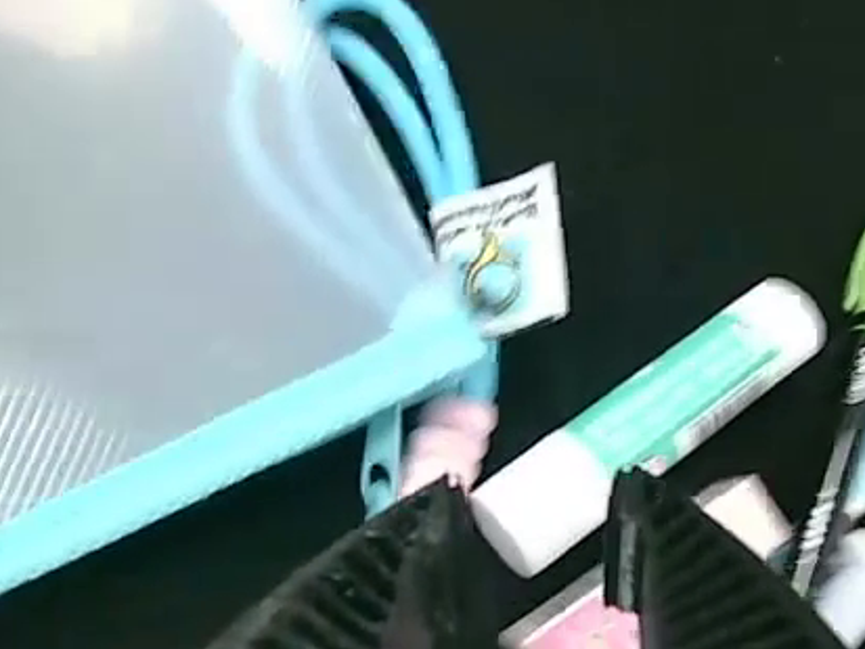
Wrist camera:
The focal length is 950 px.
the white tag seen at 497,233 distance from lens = 19cm
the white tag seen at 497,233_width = 2cm
